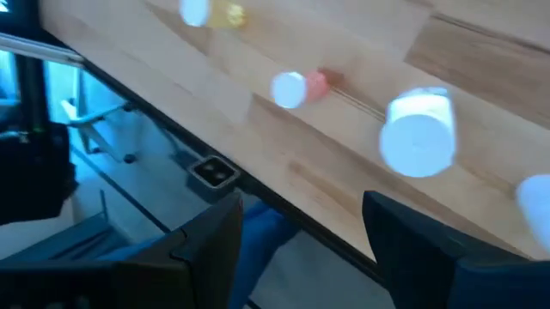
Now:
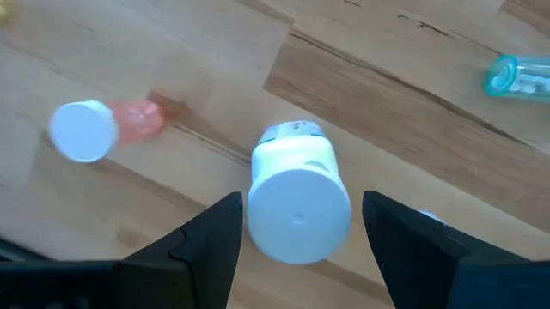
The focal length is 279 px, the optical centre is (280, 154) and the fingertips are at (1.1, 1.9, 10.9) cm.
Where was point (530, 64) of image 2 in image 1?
out of view
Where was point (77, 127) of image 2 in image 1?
[286, 88]
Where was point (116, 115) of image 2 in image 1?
[306, 81]
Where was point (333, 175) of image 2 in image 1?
[445, 120]
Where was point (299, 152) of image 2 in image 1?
[423, 104]
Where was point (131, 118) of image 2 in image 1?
[311, 84]
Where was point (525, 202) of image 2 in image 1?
out of view
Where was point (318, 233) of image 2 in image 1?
[428, 154]
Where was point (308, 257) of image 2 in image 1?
[419, 173]
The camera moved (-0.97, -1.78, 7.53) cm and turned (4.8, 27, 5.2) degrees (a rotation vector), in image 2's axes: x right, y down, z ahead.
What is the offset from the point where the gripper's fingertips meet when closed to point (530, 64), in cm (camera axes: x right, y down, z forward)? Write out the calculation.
In image 1: out of view, so can't triangulate
Estimated depth ≈ 16.0 cm
Right of the camera ≈ 14.5 cm
Down from the camera ≈ -5.2 cm
From the fingertips = (right, down, depth) − fingertips = (14.5, -5.2, 16.0) − (1.1, 1.9, 10.9) = (13.4, -7.1, 5.1) cm
Would the fingertips close on that exact spot? no
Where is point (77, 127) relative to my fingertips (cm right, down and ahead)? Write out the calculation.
In image 1: (286, 88)
Lens distortion: small
Corrected for the turn = (286, 88) rotated by (-4.8, -27, -5.2) degrees = (141, 113)
Shift in x = 141 − 77 = 64 px
Pixels from centre = 141 − 280 = -139 px
Depth = (focal length × move right − pixels from centre × move ahead) ÷ shift = (279 × (-0.97) − (-139) × 7.53) ÷ 64 = (-270.63 − (-1046.67)) ÷ 64 = 776.04 ÷ 64 = 12.1 cm
Right of the camera = (x − centre x) × depth ÷ focal length = (77 − 280) × 12.1 ÷ 279 = -8.8 cm
Down from the camera = (y − centre y) × depth ÷ focal length = (127 − 154) × 12.1 ÷ 279 = -1.2 cm
From the fingertips = (right, down, depth) − fingertips = (-8.8, -1.2, 12.1) − (1.1, 1.9, 10.9) = (-9.9, -3.1, 1.2) cm
Would the fingertips close on that exact spot? no
